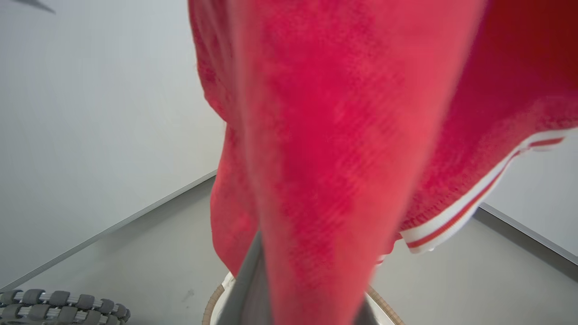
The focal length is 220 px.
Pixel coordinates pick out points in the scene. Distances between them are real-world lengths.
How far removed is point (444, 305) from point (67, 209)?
0.80 metres

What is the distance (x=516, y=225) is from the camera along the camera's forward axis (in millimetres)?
491

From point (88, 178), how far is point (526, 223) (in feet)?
3.08

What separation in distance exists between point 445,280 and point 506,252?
0.20 meters

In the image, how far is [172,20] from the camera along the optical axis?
0.38 meters

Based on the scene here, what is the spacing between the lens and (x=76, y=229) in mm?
462

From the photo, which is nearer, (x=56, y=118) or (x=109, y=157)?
(x=56, y=118)

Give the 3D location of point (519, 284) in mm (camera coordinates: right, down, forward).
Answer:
(523, 279, 474)

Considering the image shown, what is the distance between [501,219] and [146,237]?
2.916ft

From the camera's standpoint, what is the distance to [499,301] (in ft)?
1.48

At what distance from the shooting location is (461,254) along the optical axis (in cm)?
52.9

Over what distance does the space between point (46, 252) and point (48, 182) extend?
182 mm

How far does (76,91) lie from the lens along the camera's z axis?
34.6 centimetres

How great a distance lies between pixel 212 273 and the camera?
0.51 m

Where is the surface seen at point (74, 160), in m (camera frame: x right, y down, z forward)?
(-0.396, -0.002, 0.394)

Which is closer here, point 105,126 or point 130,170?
point 105,126

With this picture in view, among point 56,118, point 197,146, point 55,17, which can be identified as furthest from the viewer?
point 197,146

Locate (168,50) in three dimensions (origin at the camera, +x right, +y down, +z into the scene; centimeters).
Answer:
(-22.4, -20.6, 40.3)

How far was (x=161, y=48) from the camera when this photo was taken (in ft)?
1.29

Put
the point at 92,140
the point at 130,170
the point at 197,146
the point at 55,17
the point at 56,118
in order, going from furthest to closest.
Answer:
the point at 197,146, the point at 130,170, the point at 92,140, the point at 56,118, the point at 55,17

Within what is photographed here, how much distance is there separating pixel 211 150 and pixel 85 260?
1.349 feet

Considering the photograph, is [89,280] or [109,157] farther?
[89,280]

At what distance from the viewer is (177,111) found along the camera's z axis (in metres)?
0.48
